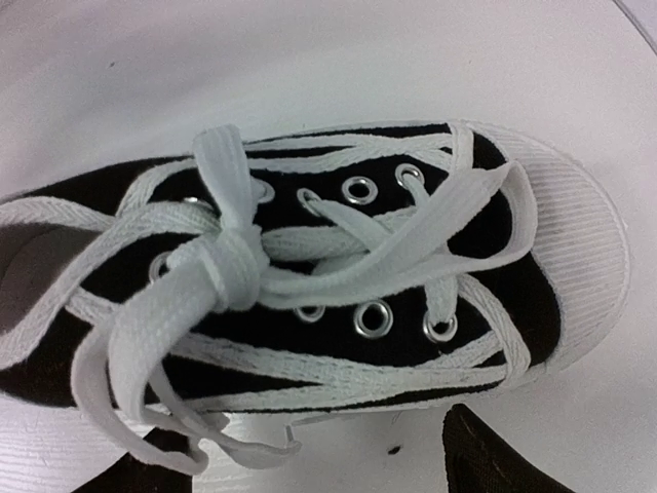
Prompt: Distance, please: fingertips to the shoe near <412, 264>.
Response: 56 millimetres.

Prompt: distance left right from fingers to the white ribbed rubber toe cap near <571, 194>?
Response: 77 millimetres right.

Prompt: Per the end effector's camera, does it need to go up or down to point at the white ribbed rubber toe cap near <571, 194>?
Response: Up.

